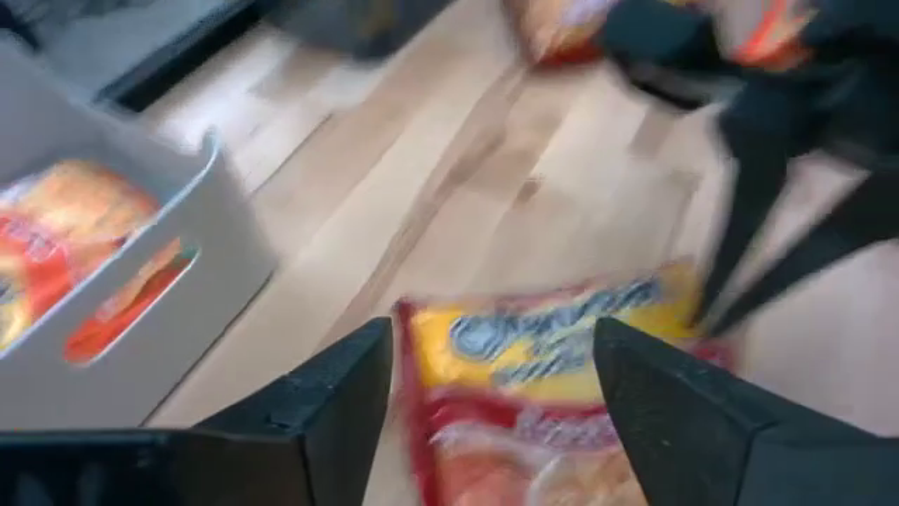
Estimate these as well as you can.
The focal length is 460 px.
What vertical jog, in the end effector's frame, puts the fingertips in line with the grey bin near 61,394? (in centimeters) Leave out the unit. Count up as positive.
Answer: -4.7
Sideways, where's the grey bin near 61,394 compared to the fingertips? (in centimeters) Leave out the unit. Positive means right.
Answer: -15.2
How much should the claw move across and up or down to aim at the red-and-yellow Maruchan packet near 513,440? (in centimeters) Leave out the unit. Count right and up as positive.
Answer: 1.2, -6.7
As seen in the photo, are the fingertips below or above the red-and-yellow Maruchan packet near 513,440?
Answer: above
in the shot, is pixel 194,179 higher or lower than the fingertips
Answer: higher
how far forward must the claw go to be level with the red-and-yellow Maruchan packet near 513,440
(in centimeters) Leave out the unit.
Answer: 3.9
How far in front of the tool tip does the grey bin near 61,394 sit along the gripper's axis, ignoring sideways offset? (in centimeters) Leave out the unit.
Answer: 3.9
